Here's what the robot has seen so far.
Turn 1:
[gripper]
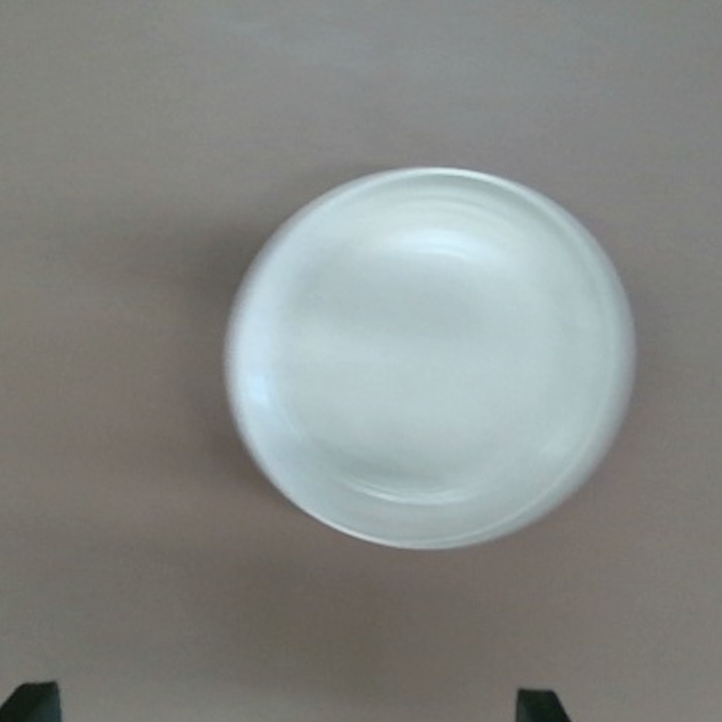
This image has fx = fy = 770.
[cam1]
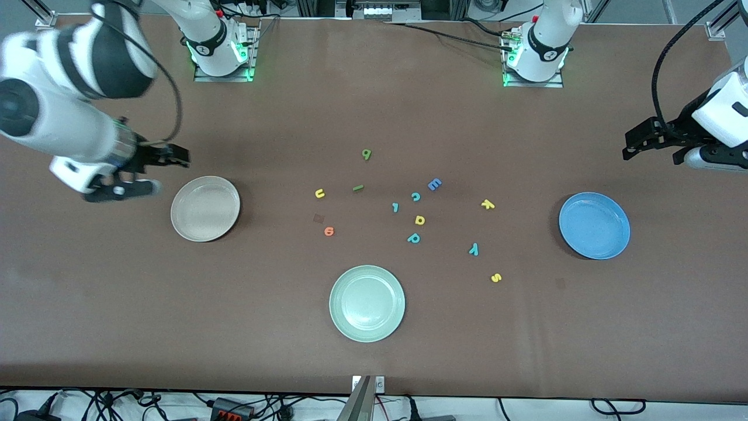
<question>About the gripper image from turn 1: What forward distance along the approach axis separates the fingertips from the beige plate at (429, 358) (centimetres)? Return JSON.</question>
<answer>{"value_cm": 25.0}</answer>
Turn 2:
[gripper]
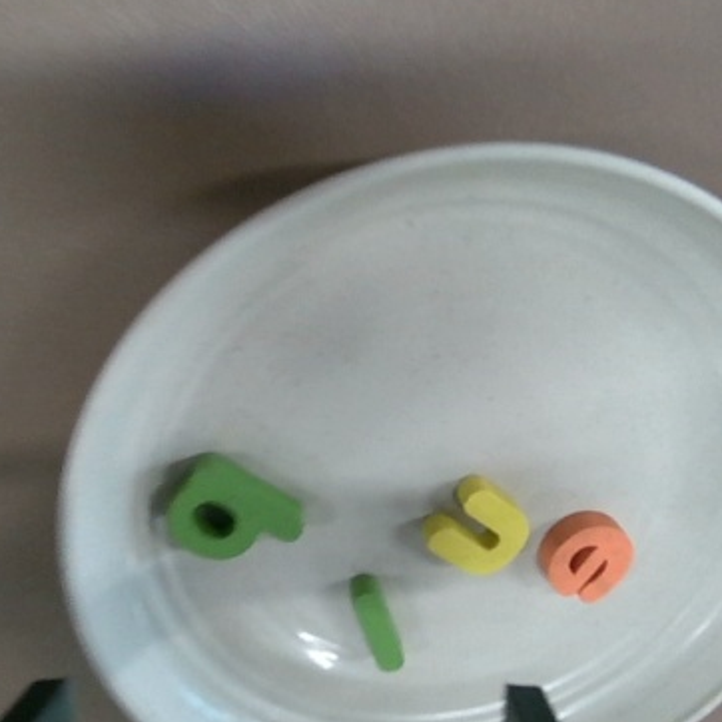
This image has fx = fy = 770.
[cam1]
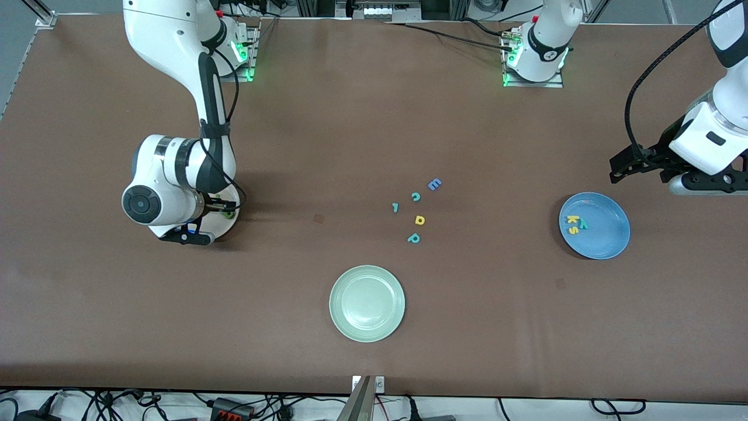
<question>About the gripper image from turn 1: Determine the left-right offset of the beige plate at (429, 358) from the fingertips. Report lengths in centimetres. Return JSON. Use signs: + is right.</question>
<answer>{"right_cm": 5.7}</answer>
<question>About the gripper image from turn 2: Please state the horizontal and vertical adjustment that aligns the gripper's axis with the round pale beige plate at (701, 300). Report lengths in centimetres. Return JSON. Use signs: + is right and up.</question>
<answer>{"right_cm": 9.7, "up_cm": 8.7}</answer>
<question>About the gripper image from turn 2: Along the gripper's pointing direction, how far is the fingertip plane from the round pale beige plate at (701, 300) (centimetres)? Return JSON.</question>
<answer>{"value_cm": 3.2}</answer>
